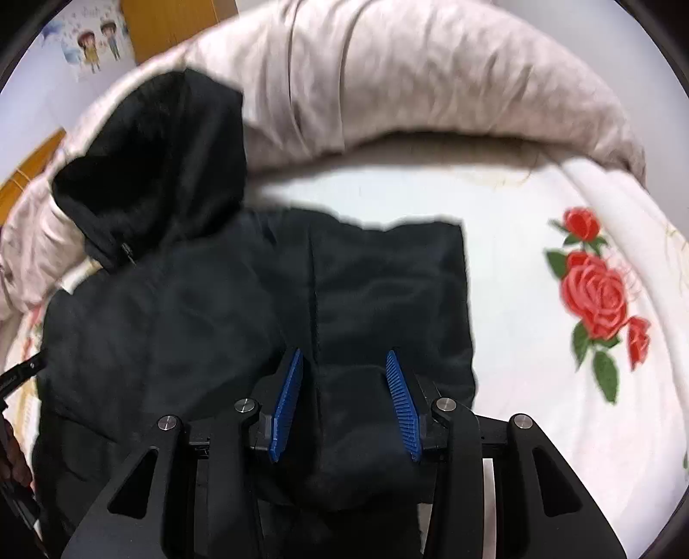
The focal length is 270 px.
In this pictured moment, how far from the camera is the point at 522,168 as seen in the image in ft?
0.853

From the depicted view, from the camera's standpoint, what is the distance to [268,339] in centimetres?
13.9

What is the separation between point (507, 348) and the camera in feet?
0.523

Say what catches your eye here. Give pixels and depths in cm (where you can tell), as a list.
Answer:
- jacket [193, 323]
- wooden wardrobe [172, 26]
- white bedsheet [538, 193]: 23.1 cm

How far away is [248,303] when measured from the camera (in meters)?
0.155

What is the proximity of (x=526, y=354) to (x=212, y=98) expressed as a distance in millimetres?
322

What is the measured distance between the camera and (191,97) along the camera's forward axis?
157mm

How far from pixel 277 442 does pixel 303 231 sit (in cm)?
16.2

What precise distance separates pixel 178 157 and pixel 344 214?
0.177 m

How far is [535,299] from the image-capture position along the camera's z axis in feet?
0.568

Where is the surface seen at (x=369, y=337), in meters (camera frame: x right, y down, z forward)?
(0.013, 0.025, 0.134)

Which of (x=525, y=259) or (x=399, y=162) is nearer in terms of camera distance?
(x=525, y=259)

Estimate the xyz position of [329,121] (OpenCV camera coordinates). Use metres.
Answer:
(-0.016, -0.194, 0.263)

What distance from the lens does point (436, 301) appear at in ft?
0.466

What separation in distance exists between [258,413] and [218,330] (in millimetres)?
88

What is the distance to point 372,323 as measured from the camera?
5.43 inches

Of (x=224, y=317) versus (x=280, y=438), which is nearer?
(x=280, y=438)

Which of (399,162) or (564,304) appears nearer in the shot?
(564,304)
